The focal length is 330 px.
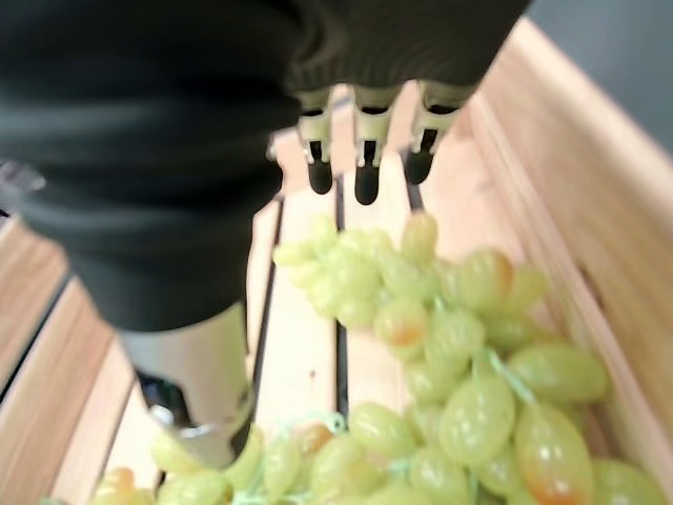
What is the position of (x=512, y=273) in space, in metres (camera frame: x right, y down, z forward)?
(0.090, 0.002, 0.156)

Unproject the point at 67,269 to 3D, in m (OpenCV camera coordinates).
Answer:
(-0.248, 0.002, 0.327)

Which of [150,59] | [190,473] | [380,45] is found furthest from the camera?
[190,473]

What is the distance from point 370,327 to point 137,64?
0.190 metres

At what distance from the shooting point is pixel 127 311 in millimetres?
66

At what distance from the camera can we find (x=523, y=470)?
108 mm

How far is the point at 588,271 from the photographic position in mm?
159

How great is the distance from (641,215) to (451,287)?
79 mm

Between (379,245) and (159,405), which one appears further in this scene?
(379,245)

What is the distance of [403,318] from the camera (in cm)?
15.9

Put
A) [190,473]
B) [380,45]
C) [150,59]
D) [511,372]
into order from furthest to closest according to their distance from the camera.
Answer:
[190,473]
[511,372]
[380,45]
[150,59]

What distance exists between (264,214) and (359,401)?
0.212 meters

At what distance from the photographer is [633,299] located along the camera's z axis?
0.136 metres

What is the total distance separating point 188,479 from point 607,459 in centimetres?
19.9

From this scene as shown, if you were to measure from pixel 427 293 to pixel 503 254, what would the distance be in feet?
0.130

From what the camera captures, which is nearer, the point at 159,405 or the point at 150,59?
the point at 150,59

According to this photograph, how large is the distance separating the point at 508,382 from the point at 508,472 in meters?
0.031

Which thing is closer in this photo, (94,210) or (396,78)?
(94,210)

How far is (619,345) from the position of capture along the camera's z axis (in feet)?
0.469

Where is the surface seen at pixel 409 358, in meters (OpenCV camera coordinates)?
(0.043, 0.043, 0.159)

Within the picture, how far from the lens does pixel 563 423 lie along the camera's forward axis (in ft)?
0.356

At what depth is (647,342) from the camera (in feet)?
0.430

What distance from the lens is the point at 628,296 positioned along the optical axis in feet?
0.454
